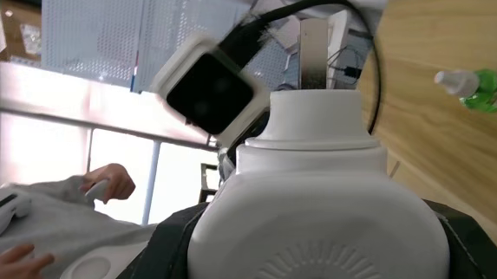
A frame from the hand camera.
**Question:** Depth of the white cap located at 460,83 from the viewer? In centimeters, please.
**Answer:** 35.5 centimeters

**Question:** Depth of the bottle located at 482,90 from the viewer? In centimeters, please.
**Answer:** 35.8 centimeters

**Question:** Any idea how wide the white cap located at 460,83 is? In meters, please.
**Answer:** 0.026 meters

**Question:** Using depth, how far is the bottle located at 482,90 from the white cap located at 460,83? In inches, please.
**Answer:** 1.1 inches

